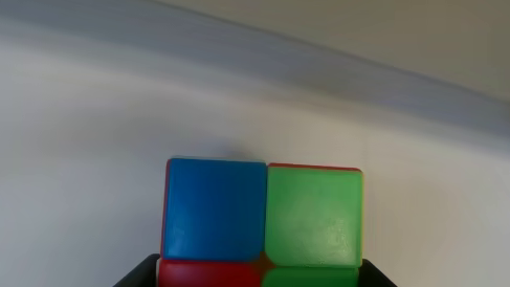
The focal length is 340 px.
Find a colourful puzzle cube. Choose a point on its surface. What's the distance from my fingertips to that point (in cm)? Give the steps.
Where the fingertips would meet: pixel (259, 263), depth ≈ 9.9 cm
Colourful puzzle cube: pixel (314, 193), depth ≈ 9.1 cm
Forward = object depth - fingertip depth = 9.1 - 9.9 = -0.8 cm
Right of the fingertips ≈ 1.5 cm
Down from the fingertips ≈ -2.1 cm
Distance = √(forward² + right² + down²) = √((-0.8)² + 1.5² + (-2.1)²) = 2.7 cm
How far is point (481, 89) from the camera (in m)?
0.296
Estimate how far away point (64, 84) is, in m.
0.193
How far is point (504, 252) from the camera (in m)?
0.243
